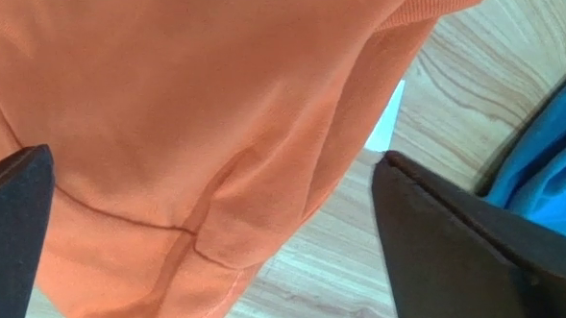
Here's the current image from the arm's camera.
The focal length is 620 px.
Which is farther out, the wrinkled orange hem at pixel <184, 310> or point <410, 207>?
The wrinkled orange hem at pixel <184, 310>.

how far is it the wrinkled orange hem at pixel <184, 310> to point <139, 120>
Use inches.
3.2 inches.

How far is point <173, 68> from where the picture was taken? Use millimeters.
174 millimeters.

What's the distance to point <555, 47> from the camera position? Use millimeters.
266 millimeters.

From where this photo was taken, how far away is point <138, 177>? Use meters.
0.187 meters.

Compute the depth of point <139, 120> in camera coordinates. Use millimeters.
179 millimeters.

